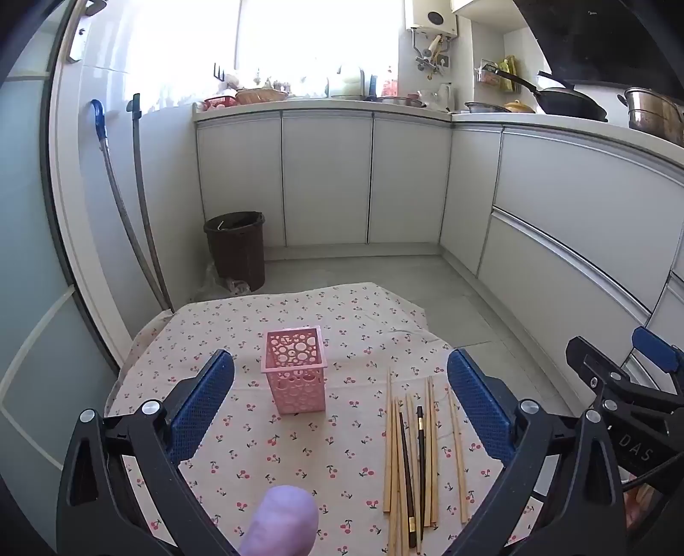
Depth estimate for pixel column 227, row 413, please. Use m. 0.319
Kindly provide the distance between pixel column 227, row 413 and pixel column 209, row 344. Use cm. 16.0
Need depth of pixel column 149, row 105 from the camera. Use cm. 52.5
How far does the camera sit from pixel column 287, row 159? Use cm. 105.5
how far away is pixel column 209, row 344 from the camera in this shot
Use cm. 43.6
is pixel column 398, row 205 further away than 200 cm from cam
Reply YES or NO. NO
